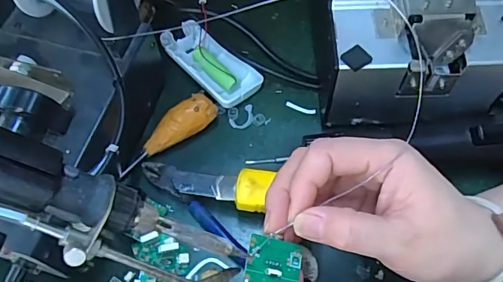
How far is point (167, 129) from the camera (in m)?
0.346
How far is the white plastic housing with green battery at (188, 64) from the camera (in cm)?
39.1
